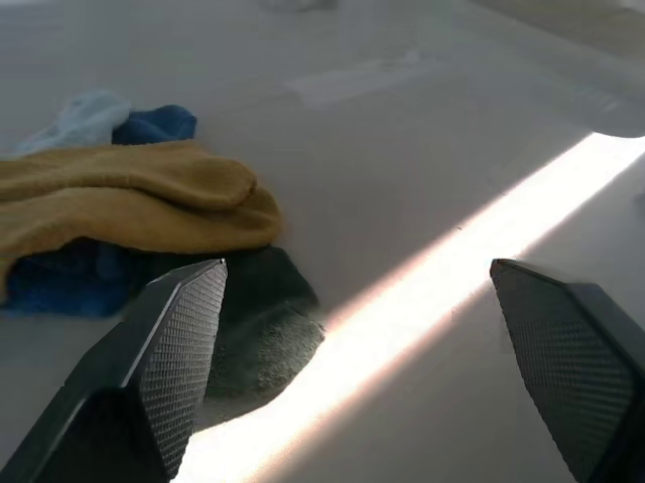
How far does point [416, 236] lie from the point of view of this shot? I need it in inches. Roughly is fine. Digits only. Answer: 9
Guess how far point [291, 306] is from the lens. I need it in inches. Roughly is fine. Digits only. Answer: 8
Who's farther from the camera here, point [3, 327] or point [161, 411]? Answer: point [3, 327]
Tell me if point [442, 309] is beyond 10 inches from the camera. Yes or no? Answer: No
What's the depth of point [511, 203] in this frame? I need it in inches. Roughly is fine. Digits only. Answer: 10
